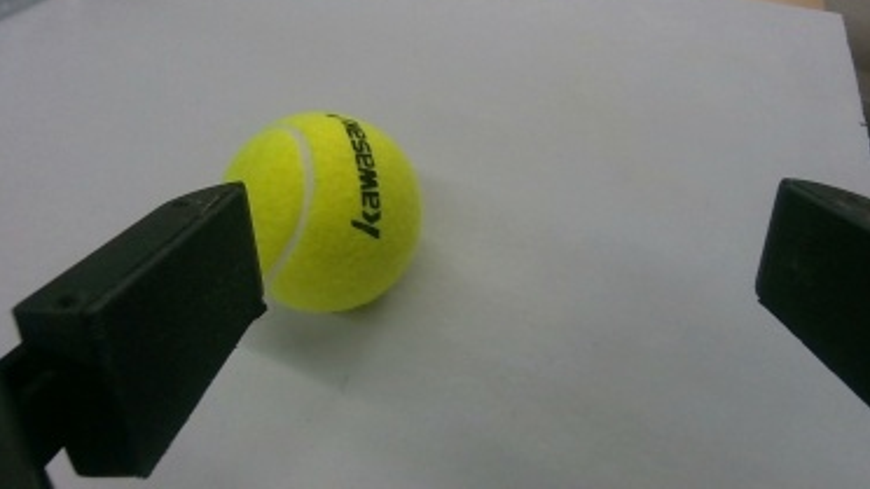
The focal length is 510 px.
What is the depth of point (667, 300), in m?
0.191
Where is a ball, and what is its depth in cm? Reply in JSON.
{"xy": [326, 211], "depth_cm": 14.5}
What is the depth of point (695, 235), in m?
0.211
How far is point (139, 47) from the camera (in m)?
0.307
